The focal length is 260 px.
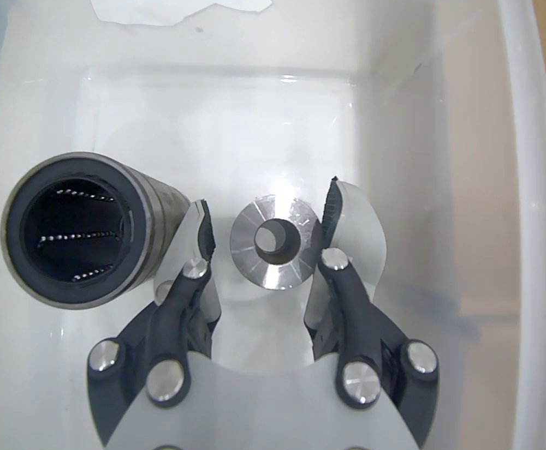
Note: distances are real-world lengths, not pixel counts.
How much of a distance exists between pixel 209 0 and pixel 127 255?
17.1 cm

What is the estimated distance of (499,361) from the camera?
0.071m

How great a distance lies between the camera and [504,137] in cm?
6.7

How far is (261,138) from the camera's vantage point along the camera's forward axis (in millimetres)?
155

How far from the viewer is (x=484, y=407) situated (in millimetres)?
76

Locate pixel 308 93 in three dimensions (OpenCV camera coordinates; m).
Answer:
(0.021, -0.082, 0.156)

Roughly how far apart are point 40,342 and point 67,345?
1.6 centimetres

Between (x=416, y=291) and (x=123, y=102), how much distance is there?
18.9cm

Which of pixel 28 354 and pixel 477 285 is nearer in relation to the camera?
pixel 477 285

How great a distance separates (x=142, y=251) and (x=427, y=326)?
11.0 cm

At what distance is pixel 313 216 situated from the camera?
0.351 feet

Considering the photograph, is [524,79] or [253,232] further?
[253,232]

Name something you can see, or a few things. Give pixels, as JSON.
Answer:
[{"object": "clear plastic bin", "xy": [513, 198]}, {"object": "small silver metal ring", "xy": [247, 250]}]

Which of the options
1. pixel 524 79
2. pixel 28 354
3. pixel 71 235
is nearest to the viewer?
pixel 524 79

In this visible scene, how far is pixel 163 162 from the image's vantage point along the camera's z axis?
0.153 m

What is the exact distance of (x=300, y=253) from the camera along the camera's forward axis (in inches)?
4.19

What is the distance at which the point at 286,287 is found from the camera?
10.6 cm

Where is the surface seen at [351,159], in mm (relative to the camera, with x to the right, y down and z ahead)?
(48, -41, 158)
